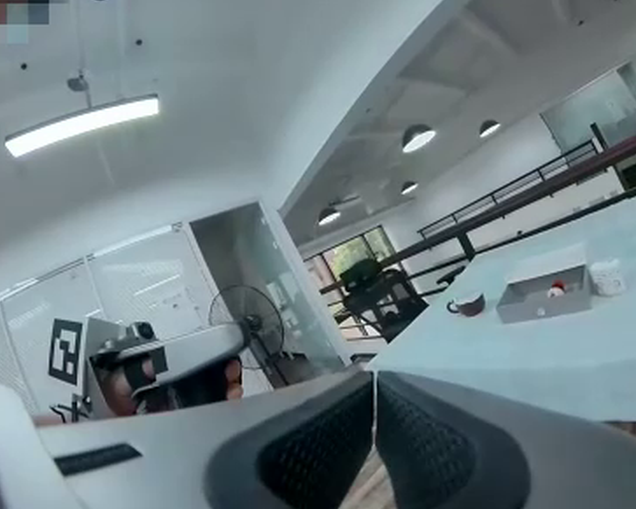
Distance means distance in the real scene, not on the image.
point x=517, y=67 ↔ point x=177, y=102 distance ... 6.96m.
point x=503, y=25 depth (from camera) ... 3.05m.
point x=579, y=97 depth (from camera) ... 3.91m.
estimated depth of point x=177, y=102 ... 2.77m.
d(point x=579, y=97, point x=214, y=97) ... 8.00m.
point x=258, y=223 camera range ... 3.60m.
